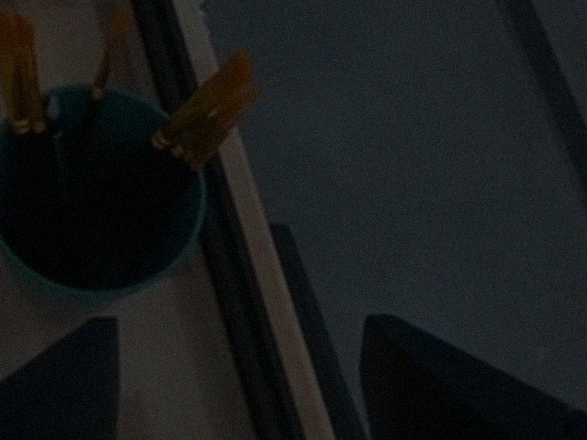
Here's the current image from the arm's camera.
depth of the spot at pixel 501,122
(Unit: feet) Approx. 5.4 ft.
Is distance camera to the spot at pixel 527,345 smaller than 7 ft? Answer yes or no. Yes.
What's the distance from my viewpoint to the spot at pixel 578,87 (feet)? Approx. 5.7 ft.
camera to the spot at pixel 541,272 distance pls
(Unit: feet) Approx. 5.1 ft.
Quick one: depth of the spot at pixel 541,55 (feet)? Approx. 5.7 ft.
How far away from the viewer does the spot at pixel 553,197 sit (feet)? Approx. 5.3 ft.
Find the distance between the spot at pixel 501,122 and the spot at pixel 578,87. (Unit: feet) Approx. 0.8 ft.
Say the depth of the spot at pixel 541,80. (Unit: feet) Approx. 5.6 ft.
